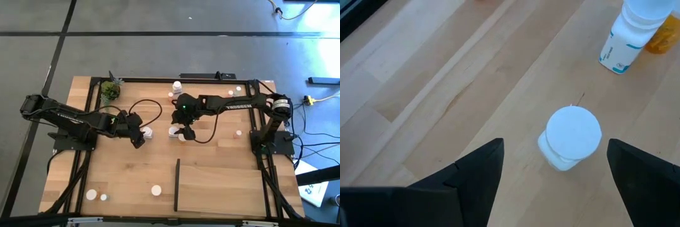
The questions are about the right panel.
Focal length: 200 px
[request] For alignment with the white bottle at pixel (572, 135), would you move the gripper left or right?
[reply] Right
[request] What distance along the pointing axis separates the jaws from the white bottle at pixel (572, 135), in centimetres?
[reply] 3.5cm
